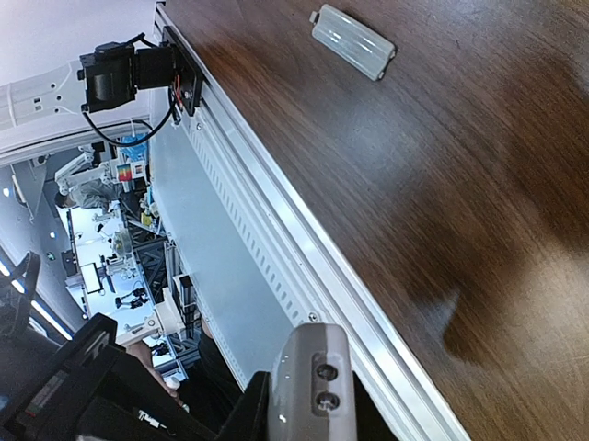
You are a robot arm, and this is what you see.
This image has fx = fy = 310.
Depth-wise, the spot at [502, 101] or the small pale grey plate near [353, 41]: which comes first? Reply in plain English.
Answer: Between the small pale grey plate near [353, 41] and the spot at [502, 101], the nearer to the camera turns out to be the spot at [502, 101].
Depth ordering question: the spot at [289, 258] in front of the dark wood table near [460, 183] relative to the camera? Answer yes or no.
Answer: No
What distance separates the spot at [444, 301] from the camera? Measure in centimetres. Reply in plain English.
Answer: The spot at [444, 301] is at a depth of 15.7 centimetres.
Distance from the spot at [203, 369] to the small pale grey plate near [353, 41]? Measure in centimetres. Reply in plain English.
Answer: The spot at [203, 369] lies at a distance from the small pale grey plate near [353, 41] of about 103.8 centimetres.
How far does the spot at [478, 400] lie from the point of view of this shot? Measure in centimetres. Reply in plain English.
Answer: The camera is separated from the spot at [478, 400] by 14.6 centimetres.
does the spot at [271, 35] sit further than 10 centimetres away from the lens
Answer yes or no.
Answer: Yes
